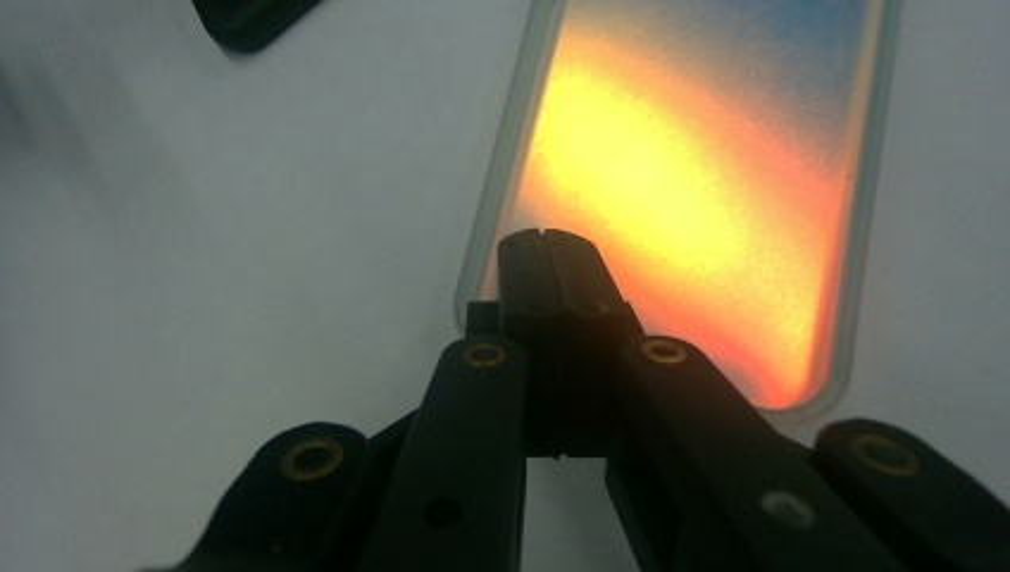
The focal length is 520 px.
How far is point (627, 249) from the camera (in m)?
0.110
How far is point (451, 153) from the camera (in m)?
0.129
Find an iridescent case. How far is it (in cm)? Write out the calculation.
Location: (684, 148)
Edges: (491, 162), (869, 214)
Span in the image = sqrt((869 - 491)**2 + (214 - 162)**2) = 382 px
Actual span ~ 7.9 cm
Distance = focal length * actual span / span in the image = 520 * 7.9 / 382 = 10.8 cm
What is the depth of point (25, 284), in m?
0.168
